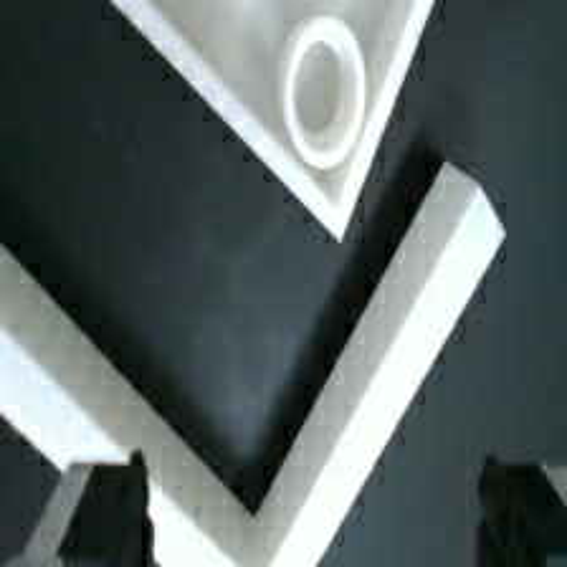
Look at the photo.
[INFO] the round socket at x=325, y=84 range from camera: 18.0 centimeters
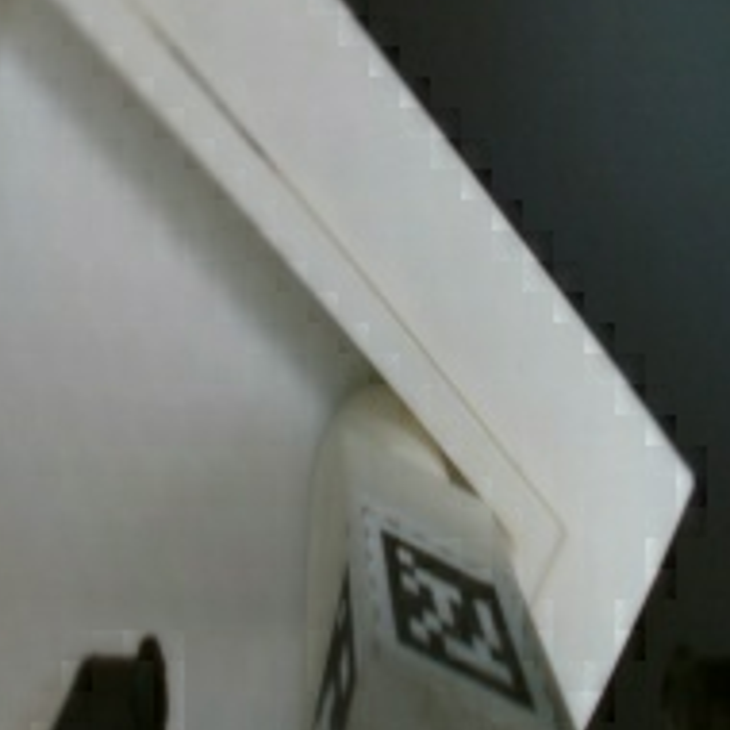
[INFO] the counter at x=593, y=147 range from camera: 14.2 centimeters
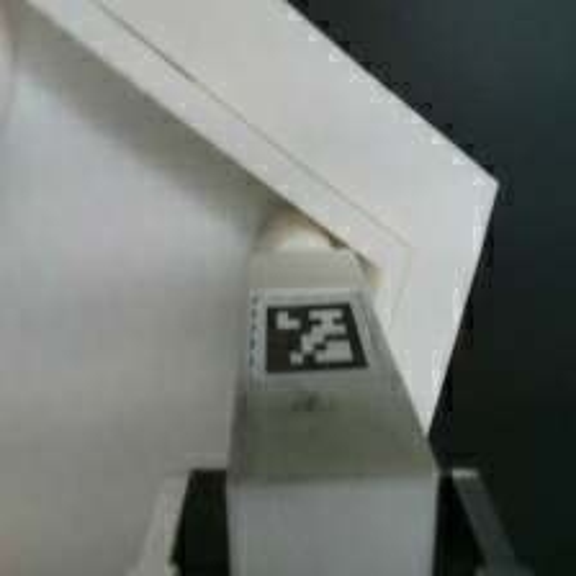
[INFO] the leg at x=297, y=232 range from camera: 12.5 centimeters
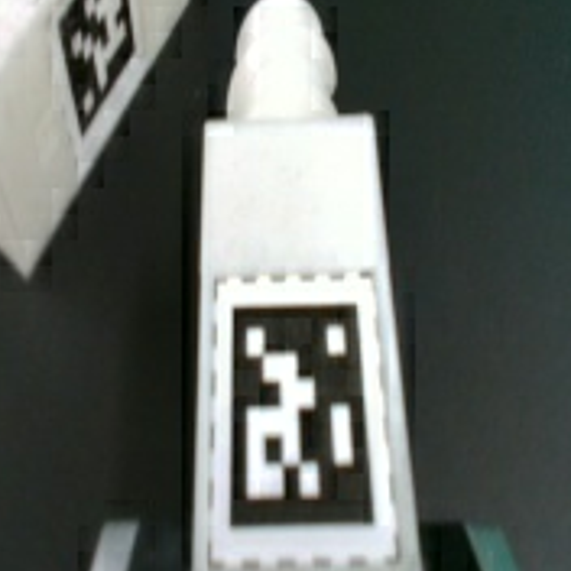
[INFO] the point at x=407, y=8 range from camera: 15.0 centimeters
